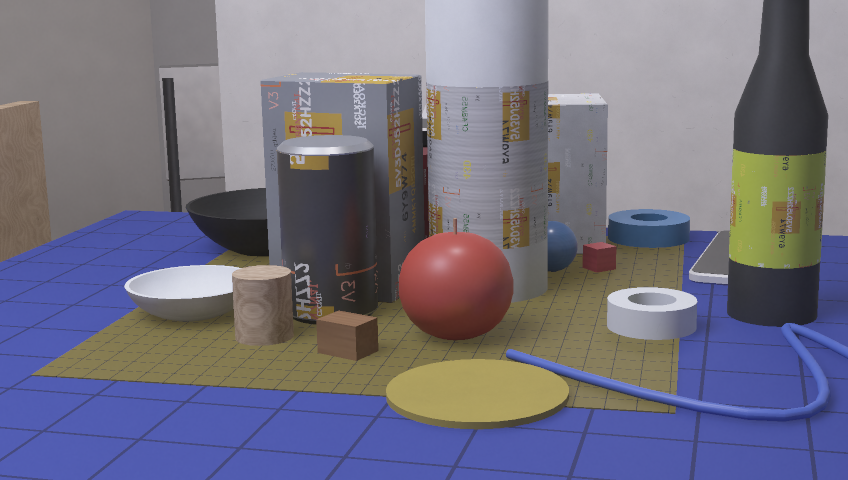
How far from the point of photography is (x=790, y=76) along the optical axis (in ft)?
2.580

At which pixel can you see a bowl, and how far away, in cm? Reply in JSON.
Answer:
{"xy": [181, 287], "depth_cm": 89.8}

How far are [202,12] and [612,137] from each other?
3.490 meters

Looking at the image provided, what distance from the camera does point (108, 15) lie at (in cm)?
458.5

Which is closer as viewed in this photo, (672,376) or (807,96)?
(672,376)

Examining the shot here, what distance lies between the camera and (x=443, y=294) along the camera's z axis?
0.761m

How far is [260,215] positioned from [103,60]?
3691 millimetres

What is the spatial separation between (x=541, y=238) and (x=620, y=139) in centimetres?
51.6

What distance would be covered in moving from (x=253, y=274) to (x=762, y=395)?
32.7 cm

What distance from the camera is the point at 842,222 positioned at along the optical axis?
1.334 m

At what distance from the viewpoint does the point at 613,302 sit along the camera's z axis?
0.807 metres

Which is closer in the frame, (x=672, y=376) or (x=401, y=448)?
(x=401, y=448)

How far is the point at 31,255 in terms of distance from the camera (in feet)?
3.461

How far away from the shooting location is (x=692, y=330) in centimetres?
80.0

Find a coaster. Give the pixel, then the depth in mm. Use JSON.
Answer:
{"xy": [477, 394], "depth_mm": 686}

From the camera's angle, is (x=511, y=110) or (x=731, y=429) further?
(x=511, y=110)

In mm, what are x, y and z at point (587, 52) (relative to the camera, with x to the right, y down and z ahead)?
(182, -208, 1362)

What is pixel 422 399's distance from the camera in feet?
2.229

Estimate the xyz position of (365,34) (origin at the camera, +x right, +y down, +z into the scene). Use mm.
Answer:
(-68, -238, 1421)
